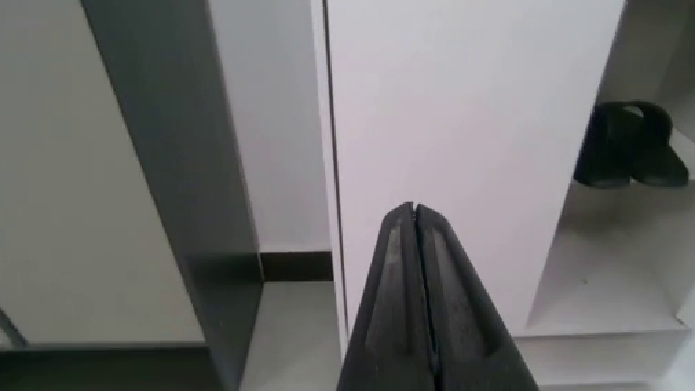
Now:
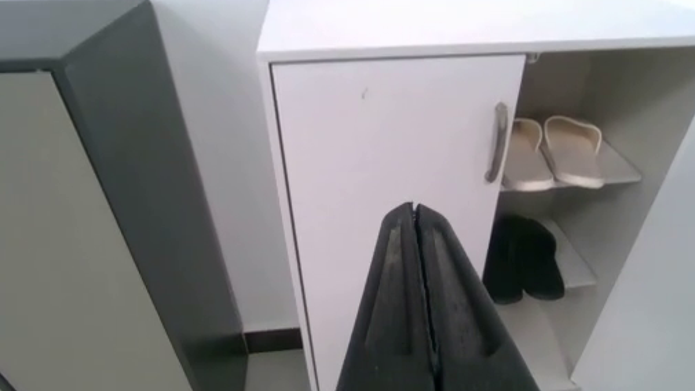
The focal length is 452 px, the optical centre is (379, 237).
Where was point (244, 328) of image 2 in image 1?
[260, 247]
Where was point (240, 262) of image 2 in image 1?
[259, 155]
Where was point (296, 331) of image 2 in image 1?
[326, 257]
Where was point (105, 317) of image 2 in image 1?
[63, 143]
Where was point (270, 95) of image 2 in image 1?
out of view
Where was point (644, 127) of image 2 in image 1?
out of view
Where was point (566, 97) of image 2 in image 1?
out of view
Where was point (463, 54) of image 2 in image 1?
out of view
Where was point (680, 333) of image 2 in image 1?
out of view
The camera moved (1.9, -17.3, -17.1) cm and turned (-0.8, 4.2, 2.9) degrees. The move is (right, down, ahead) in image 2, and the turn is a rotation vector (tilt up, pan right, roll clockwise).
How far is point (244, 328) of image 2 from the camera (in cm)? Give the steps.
In image 1: (260, 247)
Lens distortion: small
Without the rotation = (260, 247) rotated by (0.8, -4.2, -2.9) degrees = (224, 248)
Disparity in y = 248 − 328 = -80 px
Pixels from centre = 248 − 237 = 11 px
Depth = (focal length × move down − pixels from centre × move ahead) ÷ disparity = (452 × (-17.3) − 11 × (-17.1)) ÷ (-80) = (-7819.6 − (-188.1)) ÷ (-80) = -7631.5 ÷ (-80) = 95.4 cm
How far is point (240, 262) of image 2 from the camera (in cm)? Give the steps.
In image 1: (259, 155)
Lens distortion: small
Without the rotation = (259, 155) rotated by (0.8, -4.2, -2.9) degrees = (218, 154)
Disparity in y = 154 − 262 = -108 px
Pixels from centre = 154 − 237 = -83 px
Depth = (focal length × move down − pixels from centre × move ahead) ÷ disparity = (452 × (-17.3) − (-83) × (-17.1)) ÷ (-108) = (-7819.6 − 1419.3) ÷ (-108) = -9238.9 ÷ (-108) = 85.5 cm
